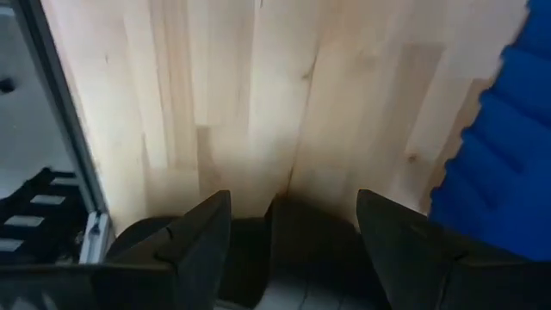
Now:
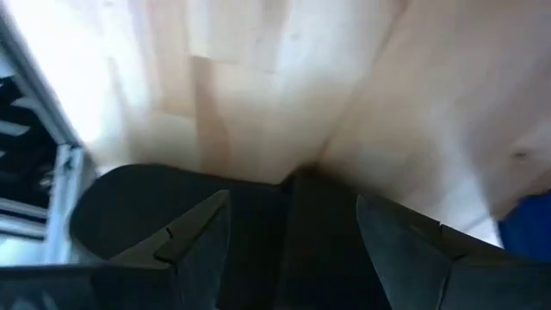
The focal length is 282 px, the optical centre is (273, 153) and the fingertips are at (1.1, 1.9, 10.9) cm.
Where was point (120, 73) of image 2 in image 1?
[147, 146]
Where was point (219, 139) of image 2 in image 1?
[214, 183]
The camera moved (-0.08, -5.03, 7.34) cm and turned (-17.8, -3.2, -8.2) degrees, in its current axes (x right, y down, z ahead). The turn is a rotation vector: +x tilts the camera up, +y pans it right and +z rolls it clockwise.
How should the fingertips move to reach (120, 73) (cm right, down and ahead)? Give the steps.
Same point in image 1: (147, 146)
Lens distortion: small
With the camera's turn undone = (147, 146) rotated by (17.8, 3.2, 8.2) degrees = (167, 38)
Parallax in x = 167 - 120 = 47 px
Pixels from centre = 167 - 273 = -106 px
Depth = (focal length * move right - pixels from centre * move ahead) / parallax = (282 * (-0.08) - (-106) * 7.34) / 47 = (-22.56 - (-778.04)) / 47 = 755.48 / 47 = 16.1 cm
Right of the camera = (x - centre x) * depth / focal length = (120 - 273) * 16.1 / 282 = -8.7 cm
Down from the camera = (y - centre y) * depth / focal length = (73 - 153) * 16.1 / 282 = -4.6 cm
Offset = (right, down, depth) - fingertips = (-8.7, -4.6, 16.1) - (1.1, 1.9, 10.9) = (-9.8, -6.5, 5.2) cm
Between the fingers? no
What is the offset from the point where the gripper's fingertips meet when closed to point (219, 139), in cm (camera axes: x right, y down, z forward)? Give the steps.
Same point in image 1: (214, 183)
Lens distortion: small
With the camera's turn undone = (214, 183) rotated by (17.8, 3.2, 8.2) degrees = (232, 87)
Parallax in y = 87 - 139 = -52 px
Pixels from centre = 87 - 153 = -66 px
Depth = (focal length * move down - pixels from centre * move ahead) / parallax = (282 * (-5.03) - (-66) * 7.34) / (-52) = (-1418.46 - (-484.44)) / (-52) = -934.02 / (-52) = 18.0 cm
Right of the camera = (x - centre x) * depth / focal length = (219 - 273) * 18.0 / 282 = -3.4 cm
Down from the camera = (y - centre y) * depth / focal length = (139 - 153) * 18.0 / 282 = -0.9 cm
Offset = (right, down, depth) - fingertips = (-3.4, -0.9, 18.0) - (1.1, 1.9, 10.9) = (-4.5, -2.8, 7.1) cm
Between the fingers? no
